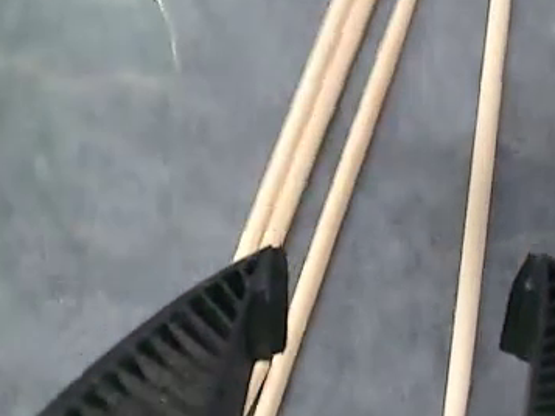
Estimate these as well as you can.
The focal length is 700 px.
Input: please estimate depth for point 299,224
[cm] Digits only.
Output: 19.4
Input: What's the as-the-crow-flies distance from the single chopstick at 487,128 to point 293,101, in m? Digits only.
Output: 0.055
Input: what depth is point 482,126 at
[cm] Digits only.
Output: 18.6
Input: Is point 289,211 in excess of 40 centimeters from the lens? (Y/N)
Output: N
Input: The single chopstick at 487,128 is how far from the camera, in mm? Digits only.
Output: 186
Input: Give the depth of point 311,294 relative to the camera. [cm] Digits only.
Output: 18.9
